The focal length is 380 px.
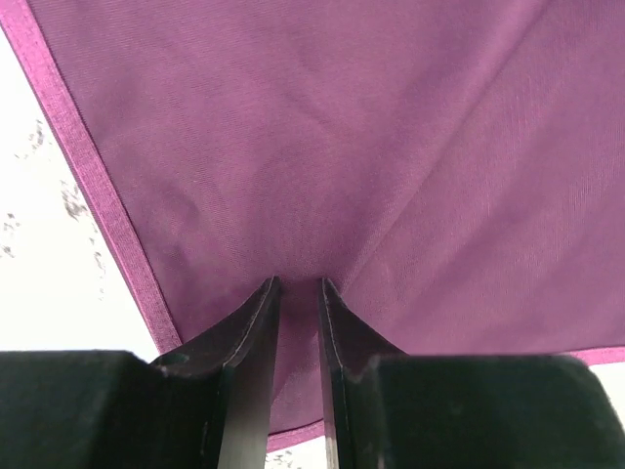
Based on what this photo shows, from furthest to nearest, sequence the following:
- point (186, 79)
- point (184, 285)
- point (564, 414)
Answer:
point (184, 285), point (186, 79), point (564, 414)

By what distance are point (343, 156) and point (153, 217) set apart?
2.78 inches

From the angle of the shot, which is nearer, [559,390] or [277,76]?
[559,390]

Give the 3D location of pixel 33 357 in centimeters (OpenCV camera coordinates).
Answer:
(-2.5, 1.1, 3.4)

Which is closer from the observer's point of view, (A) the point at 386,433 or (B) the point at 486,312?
(A) the point at 386,433

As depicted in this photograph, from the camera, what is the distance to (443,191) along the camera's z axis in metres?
0.141

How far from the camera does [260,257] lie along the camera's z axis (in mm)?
145

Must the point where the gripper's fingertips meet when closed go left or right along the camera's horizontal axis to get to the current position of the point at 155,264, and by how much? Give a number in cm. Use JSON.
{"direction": "left", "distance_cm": 5.3}

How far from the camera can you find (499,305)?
161 millimetres

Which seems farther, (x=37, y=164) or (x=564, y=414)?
(x=37, y=164)

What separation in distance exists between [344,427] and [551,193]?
0.429 ft

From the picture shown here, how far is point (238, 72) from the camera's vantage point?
12.2 centimetres

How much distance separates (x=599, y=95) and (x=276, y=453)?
204 mm

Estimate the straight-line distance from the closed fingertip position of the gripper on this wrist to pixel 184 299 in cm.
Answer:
4.5

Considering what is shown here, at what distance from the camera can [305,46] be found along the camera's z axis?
0.393 ft

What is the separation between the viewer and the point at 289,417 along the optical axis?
0.571 ft

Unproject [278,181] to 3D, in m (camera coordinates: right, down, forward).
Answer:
(-0.013, -0.020, 0.135)

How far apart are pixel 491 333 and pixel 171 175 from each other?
0.478ft

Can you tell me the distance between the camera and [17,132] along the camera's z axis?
12.7cm

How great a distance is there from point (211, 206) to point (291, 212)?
0.029 meters

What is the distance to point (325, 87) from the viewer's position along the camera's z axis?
12.5 cm

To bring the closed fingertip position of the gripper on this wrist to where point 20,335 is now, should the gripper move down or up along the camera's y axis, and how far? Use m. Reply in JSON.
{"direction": "down", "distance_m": 0.021}

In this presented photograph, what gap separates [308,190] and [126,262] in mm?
73

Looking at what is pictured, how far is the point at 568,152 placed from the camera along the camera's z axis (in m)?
0.139

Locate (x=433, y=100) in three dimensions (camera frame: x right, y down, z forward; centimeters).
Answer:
(4.0, -4.7, 12.8)

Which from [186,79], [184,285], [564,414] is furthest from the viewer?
[184,285]

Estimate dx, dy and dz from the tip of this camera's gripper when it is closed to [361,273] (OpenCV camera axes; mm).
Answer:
(25, -5, 2)
